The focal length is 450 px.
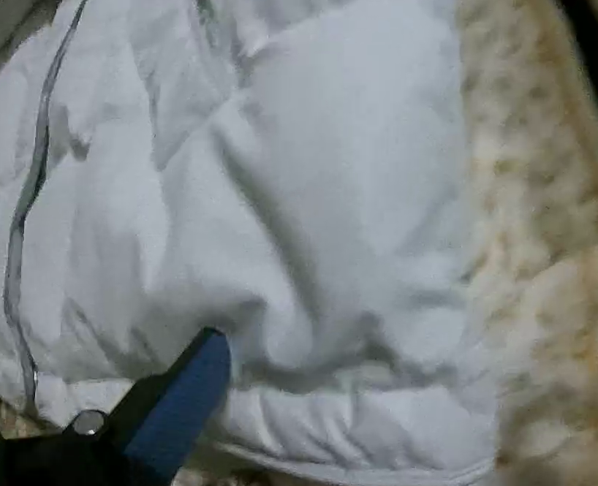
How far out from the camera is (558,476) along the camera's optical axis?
0.113 meters

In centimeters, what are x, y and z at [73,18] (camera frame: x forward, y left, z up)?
(26.7, 17.4, 15.1)

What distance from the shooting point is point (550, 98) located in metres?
0.139

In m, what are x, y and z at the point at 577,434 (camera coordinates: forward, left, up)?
(0.111, -0.082, -0.063)

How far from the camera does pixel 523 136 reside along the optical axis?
143 millimetres

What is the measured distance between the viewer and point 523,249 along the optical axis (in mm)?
134

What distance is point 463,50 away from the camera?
161 mm

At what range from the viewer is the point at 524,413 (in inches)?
4.76

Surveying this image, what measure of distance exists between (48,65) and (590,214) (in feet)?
1.106

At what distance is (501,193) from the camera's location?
144mm

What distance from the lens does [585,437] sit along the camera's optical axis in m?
0.110

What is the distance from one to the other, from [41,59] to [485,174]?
31.6 cm

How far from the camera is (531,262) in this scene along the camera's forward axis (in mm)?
130

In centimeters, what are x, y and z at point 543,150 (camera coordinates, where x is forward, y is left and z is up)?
(13.8, -8.5, 3.2)
